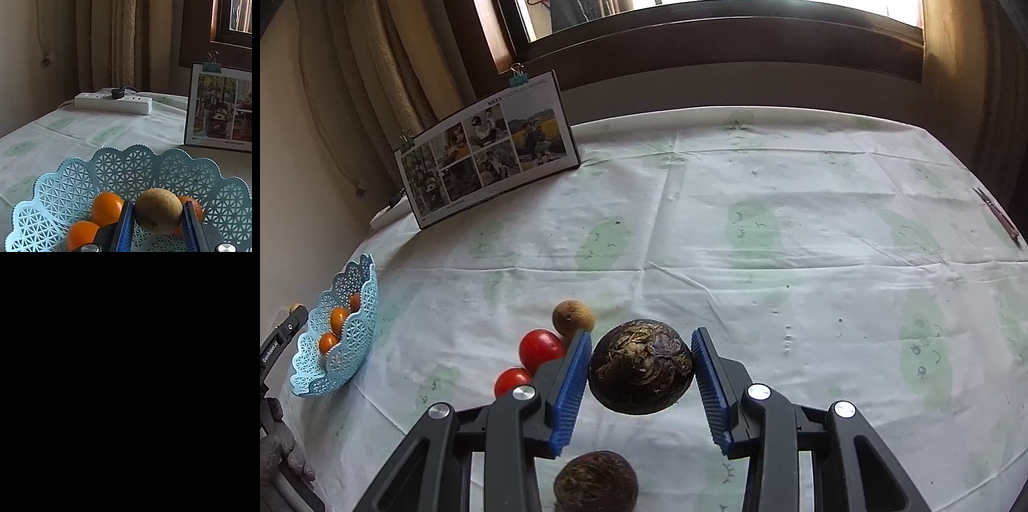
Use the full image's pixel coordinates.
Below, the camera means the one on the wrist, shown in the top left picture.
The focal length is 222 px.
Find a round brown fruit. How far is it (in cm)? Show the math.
Position in the image: (158, 210)
Edges: (134, 210), (182, 212)
Apparent size = sqrt((182 - 134)^2 + (212 - 210)^2) = 48 px
Actual size ≈ 2.6 cm
Depth = focal length * actual size / apparent size = 222 * 2.6 / 48 = 12.0 cm
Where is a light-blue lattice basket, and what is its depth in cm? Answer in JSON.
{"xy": [234, 201], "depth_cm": 20.6}
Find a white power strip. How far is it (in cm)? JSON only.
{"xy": [113, 102], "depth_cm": 49.0}
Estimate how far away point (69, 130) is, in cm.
40.6
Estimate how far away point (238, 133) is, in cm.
36.9
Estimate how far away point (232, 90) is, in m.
0.35
